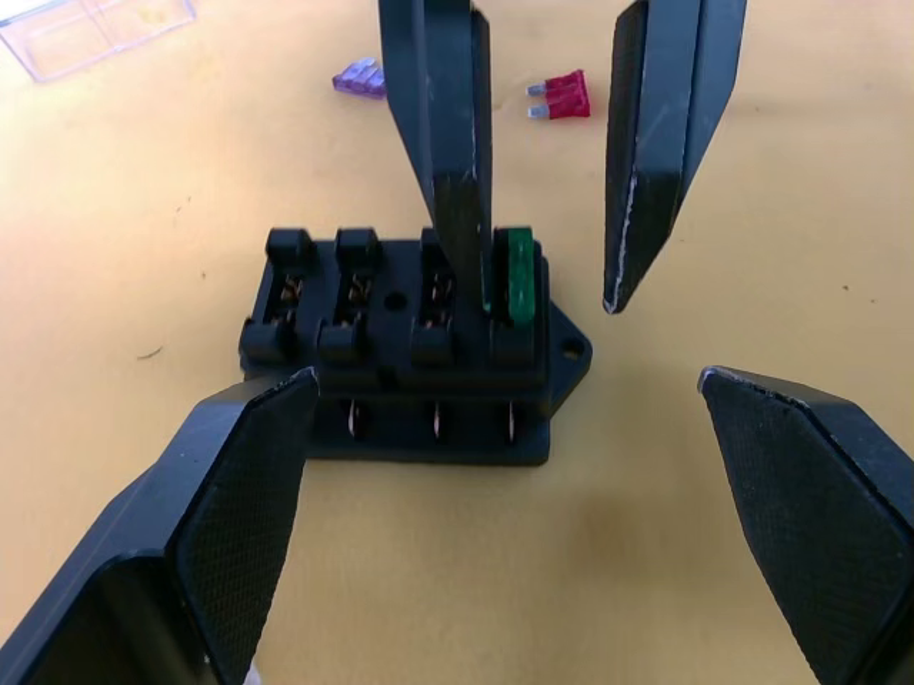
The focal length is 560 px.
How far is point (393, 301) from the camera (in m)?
0.123
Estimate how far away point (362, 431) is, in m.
0.122
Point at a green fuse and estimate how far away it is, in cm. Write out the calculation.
Pixel: (521, 293)
Endpoints: (519, 227), (522, 326)
Apparent span = sqrt((522 - 519)^2 + (326 - 227)^2) = 99 px
True span: about 2.0 cm
Distance = focal length * true span / apparent span = 560 * 2.0 / 99 = 11.3 cm
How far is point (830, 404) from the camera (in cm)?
7.4
